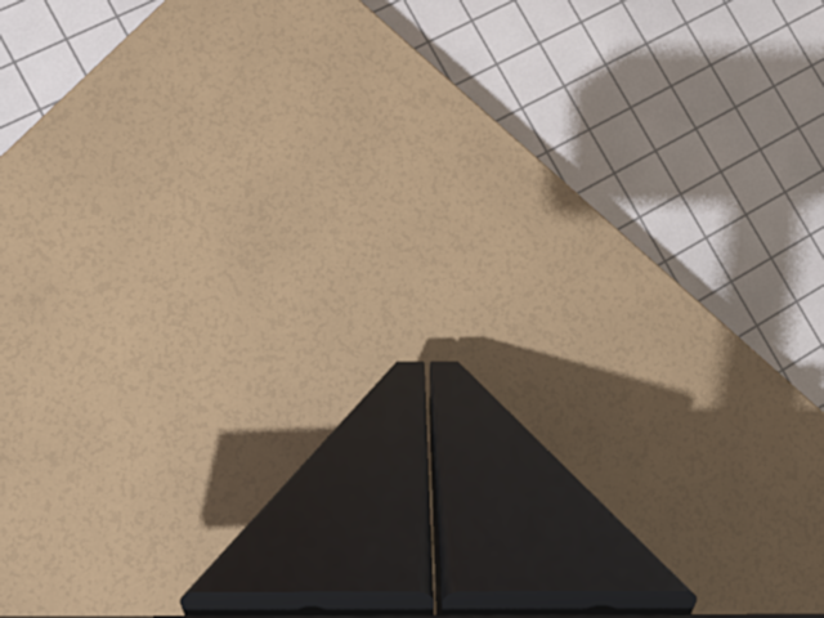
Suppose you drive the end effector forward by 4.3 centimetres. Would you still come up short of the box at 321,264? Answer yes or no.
no

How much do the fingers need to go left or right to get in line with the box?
left by 2.4 centimetres

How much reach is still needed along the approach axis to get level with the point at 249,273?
around 2.2 centimetres

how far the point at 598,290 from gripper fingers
around 5.0 centimetres

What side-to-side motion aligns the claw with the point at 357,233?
left by 1.6 centimetres

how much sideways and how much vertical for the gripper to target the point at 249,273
left by 4.0 centimetres, then up by 1.5 centimetres

